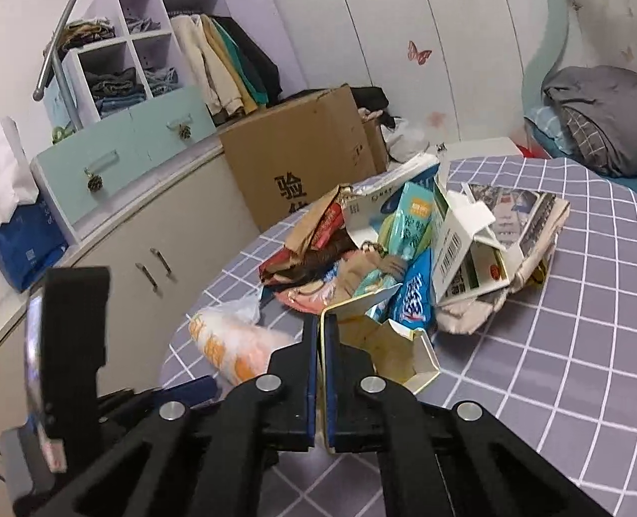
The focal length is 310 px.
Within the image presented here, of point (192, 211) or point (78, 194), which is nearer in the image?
point (78, 194)

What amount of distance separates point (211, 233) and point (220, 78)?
2.171ft

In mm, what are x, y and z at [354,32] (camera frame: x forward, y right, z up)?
(1248, 179, 1135)

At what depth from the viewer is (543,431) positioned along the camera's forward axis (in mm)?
119

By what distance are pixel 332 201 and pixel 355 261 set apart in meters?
0.080

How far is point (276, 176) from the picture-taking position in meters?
1.089

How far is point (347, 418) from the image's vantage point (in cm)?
7.1

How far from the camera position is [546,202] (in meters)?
0.186

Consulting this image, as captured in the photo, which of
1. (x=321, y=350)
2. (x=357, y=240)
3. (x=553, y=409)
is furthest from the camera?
(x=357, y=240)

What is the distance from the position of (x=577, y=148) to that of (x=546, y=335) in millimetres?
1126

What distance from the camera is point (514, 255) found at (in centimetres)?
16.8

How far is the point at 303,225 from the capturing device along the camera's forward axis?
278 mm

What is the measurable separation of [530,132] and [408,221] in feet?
4.846

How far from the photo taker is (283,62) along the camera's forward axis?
139.1cm

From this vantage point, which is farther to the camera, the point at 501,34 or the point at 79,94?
the point at 501,34

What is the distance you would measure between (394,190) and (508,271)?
0.150m

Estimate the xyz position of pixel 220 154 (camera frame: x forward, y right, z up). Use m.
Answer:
(1.109, -0.381, 0.399)

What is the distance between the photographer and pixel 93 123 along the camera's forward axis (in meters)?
0.722

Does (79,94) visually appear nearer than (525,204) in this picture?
No

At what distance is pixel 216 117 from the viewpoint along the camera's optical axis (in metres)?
1.183

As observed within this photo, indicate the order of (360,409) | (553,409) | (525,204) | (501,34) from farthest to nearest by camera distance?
(501,34)
(525,204)
(553,409)
(360,409)

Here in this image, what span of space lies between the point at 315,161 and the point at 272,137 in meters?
0.171

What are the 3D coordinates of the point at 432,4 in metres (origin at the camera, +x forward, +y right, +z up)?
(1.030, 0.547, 1.209)
